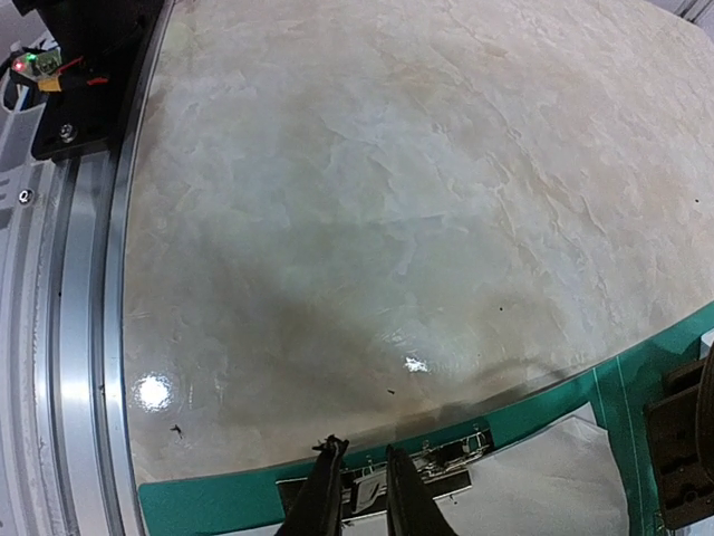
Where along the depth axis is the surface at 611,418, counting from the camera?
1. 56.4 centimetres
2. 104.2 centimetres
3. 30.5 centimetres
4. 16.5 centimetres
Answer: 4
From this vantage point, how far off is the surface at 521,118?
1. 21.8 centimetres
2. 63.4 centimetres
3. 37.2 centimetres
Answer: 1
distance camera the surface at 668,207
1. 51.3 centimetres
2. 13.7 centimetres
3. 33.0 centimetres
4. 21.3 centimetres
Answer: 4
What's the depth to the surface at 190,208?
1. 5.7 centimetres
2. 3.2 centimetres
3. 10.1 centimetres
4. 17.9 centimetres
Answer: 4
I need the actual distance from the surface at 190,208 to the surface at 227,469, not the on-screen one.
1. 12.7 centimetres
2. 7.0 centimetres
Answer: 1
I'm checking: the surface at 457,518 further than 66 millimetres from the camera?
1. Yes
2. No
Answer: 1
